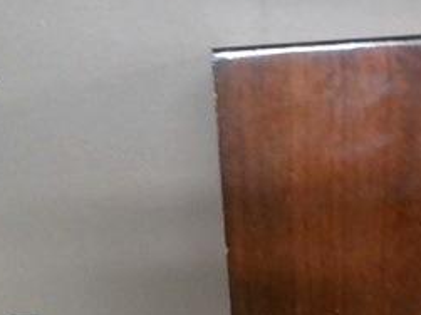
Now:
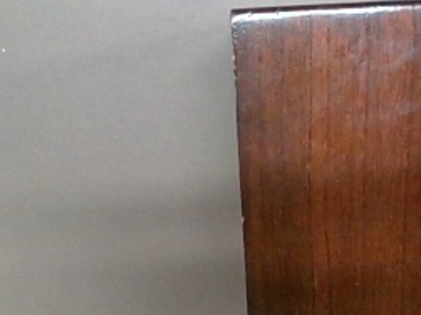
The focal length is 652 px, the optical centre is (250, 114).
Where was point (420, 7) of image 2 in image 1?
[393, 44]
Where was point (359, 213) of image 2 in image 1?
[339, 242]
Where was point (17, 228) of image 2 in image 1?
[12, 254]
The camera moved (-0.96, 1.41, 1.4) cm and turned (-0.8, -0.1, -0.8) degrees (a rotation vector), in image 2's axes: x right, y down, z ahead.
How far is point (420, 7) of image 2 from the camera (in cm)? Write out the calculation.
Same point in image 1: (393, 44)
Lens distortion: small
With the camera's turn undone = (393, 44) rotated by (0.8, 0.1, 0.8) degrees = (395, 37)
Disparity in y = 37 − 7 = 30 px
Pixels from centre = 37 − 114 = -77 px
Depth = (focal length × move down − pixels from centre × move ahead) ÷ disparity = (652 × 1.41 − (-77) × 1.4) ÷ 30 = (919.32 − (-107.8)) ÷ 30 = 1027.12 ÷ 30 = 34.2 cm
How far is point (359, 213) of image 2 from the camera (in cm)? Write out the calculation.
Same point in image 1: (339, 242)
Lens distortion: small
With the camera's turn undone = (339, 242) rotated by (0.8, 0.1, 0.8) degrees = (338, 234)
Disparity in x = 338 − 359 = -21 px
Pixels from centre = 338 − 250 = 88 px
Depth = (focal length × move right − pixels from centre × move ahead) ÷ disparity = (652 × (-0.96) − 88 × 1.4) ÷ (-21) = (-625.92 − 123.2) ÷ (-21) = -749.12 ÷ (-21) = 35.7 cm
